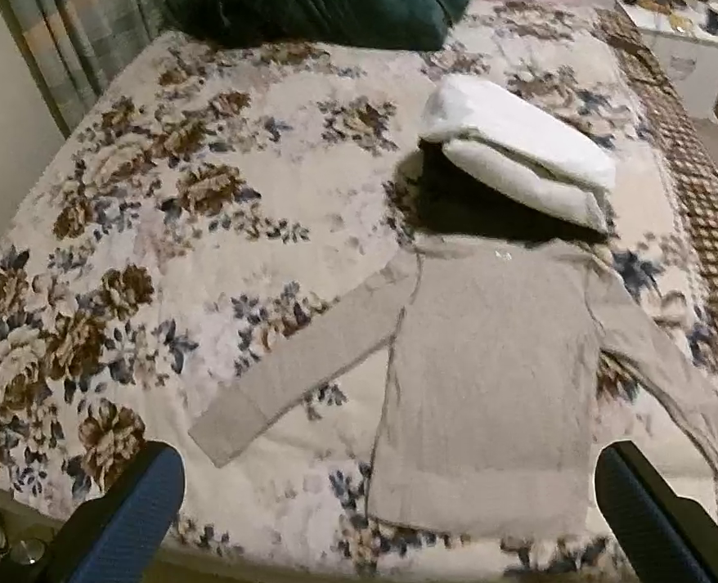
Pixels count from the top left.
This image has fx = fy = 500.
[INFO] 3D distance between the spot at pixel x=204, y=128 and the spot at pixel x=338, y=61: 43 cm
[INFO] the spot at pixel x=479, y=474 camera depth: 68 cm
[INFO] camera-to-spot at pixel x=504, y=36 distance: 138 cm
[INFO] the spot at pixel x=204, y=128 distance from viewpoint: 119 cm
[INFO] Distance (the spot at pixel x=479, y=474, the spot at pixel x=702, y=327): 48 cm
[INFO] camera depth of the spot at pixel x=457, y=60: 129 cm
